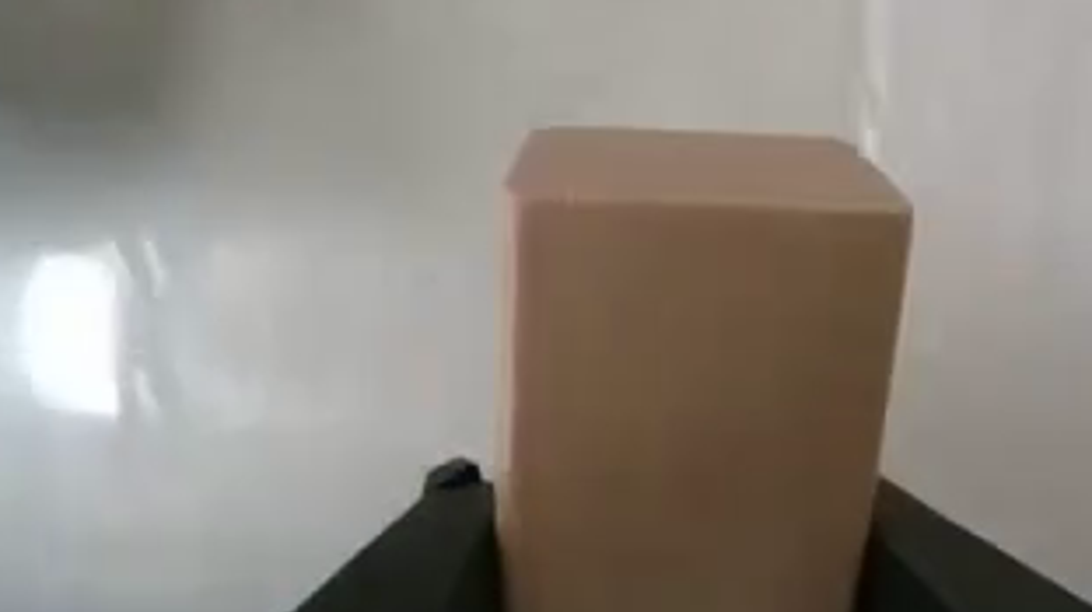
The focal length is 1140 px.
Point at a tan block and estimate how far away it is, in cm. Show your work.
Pixel: (708, 246)
Opposite edges: (503, 492), (870, 507)
Size in the image = √((870 − 503)² + (507 − 492)²) = 367 px
Actual size ≈ 2.8 cm
Depth = focal length × actual size ÷ size in the image = 1140 × 2.8 ÷ 367 = 8.7 cm
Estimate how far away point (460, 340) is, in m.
0.216
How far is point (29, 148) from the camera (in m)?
0.267
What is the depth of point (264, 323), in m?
0.235
